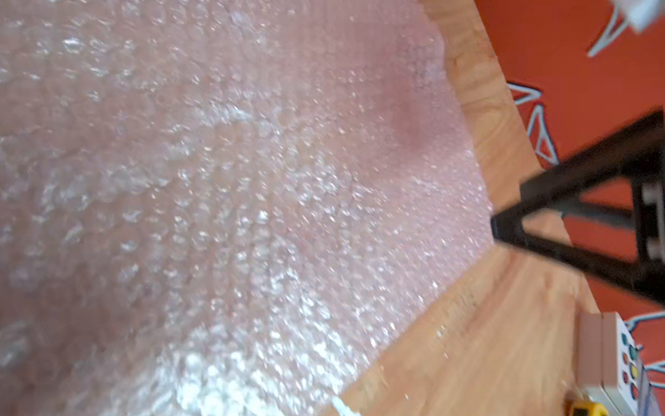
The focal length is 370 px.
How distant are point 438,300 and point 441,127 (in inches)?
5.38

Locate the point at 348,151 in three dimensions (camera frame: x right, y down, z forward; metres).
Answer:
(0.010, -0.032, 0.233)

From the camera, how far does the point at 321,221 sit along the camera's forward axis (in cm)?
20.5

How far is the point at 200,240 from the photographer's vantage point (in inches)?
6.21

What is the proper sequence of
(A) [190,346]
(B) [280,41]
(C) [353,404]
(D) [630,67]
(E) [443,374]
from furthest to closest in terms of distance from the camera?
(D) [630,67] → (E) [443,374] → (B) [280,41] → (C) [353,404] → (A) [190,346]

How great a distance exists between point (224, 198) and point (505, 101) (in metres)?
0.362

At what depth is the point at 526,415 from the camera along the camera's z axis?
0.293 meters

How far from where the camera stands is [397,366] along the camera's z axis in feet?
0.706

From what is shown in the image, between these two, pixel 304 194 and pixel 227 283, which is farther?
pixel 304 194

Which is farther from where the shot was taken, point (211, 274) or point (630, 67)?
point (630, 67)

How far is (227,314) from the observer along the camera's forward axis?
157 mm

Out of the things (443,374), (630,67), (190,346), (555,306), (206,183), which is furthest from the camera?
(630,67)

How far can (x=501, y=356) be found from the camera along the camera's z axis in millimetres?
290

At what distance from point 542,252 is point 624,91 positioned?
1.253ft

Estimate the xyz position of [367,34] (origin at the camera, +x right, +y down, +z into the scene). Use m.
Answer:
(0.024, -0.115, 0.277)

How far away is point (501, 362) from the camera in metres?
0.288

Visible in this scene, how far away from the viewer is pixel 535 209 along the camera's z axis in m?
0.185

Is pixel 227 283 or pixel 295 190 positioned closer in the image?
pixel 227 283

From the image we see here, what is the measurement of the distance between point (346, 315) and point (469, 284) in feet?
0.434

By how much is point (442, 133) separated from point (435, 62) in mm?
64

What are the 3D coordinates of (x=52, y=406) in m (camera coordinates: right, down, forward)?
(-0.089, 0.059, 0.112)

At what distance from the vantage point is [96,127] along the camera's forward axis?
0.143m

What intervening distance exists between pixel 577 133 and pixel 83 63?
0.545 meters
